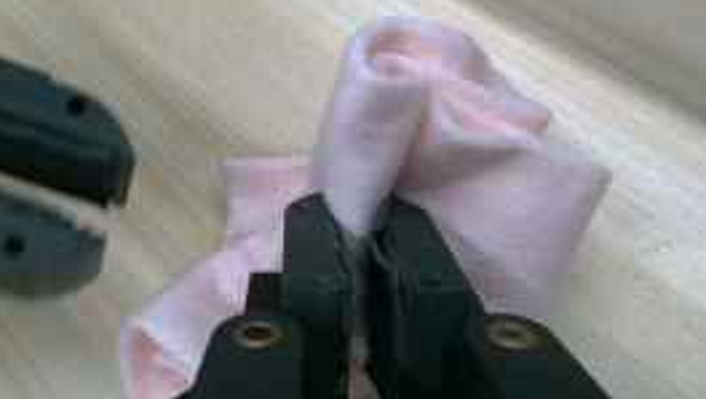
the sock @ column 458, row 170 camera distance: 9.3 cm
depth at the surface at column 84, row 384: 13.0 cm
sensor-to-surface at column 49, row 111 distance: 8.3 cm
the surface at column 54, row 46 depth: 16.7 cm
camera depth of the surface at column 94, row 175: 8.6 cm
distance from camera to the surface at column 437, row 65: 9.1 cm
